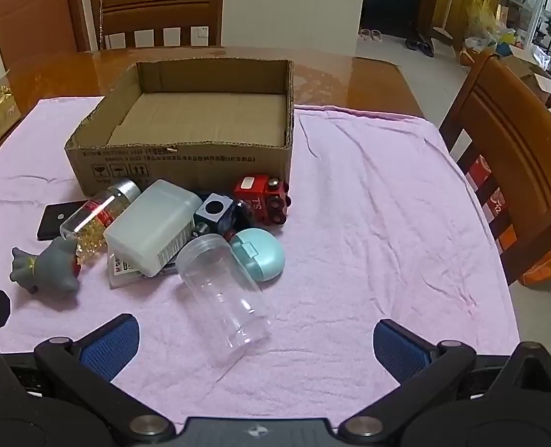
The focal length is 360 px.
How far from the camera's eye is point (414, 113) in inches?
23.04

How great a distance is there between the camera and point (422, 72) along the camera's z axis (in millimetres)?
2603

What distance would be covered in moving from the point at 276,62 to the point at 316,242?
0.996 ft

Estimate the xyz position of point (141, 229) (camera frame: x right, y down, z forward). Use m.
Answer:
(-0.119, 0.005, 0.310)

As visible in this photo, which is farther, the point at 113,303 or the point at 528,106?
the point at 528,106

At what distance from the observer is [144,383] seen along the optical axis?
264 millimetres

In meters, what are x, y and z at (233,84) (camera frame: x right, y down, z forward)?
(-0.065, -0.221, 0.545)

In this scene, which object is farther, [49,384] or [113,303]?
[113,303]

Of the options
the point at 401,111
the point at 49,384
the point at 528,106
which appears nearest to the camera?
the point at 49,384

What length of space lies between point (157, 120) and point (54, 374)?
47.6cm

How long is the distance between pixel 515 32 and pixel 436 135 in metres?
3.66

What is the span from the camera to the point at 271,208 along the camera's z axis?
36.6 centimetres

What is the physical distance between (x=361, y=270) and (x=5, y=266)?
0.39 meters

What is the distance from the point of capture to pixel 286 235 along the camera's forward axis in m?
0.38

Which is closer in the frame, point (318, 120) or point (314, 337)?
point (314, 337)

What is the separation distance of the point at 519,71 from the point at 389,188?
2.98 meters

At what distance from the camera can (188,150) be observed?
35.1 cm

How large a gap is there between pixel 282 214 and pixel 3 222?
1.140ft

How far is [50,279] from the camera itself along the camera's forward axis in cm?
28.8

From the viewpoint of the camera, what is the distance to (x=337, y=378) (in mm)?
280

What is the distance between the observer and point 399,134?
1.711 feet

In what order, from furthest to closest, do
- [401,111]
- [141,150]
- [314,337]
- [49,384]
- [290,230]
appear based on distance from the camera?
[401,111] → [290,230] → [141,150] → [314,337] → [49,384]

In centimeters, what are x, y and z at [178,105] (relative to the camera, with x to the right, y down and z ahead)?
(-14.6, -18.1, 52.2)
